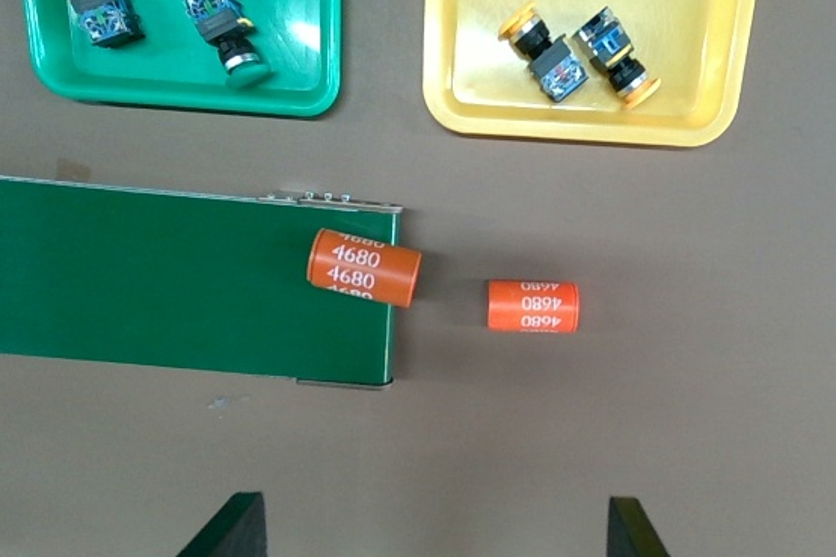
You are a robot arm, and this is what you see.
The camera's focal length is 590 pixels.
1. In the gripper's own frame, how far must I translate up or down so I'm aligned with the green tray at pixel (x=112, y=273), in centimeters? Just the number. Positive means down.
-4.3
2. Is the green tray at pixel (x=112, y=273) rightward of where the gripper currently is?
No.
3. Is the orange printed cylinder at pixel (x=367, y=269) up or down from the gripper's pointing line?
up
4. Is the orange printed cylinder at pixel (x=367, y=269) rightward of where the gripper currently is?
No.
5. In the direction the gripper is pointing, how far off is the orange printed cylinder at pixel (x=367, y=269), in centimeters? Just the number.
30.4
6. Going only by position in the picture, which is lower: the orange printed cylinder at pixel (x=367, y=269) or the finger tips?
The finger tips.
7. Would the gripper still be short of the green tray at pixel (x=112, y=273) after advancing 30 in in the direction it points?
No.
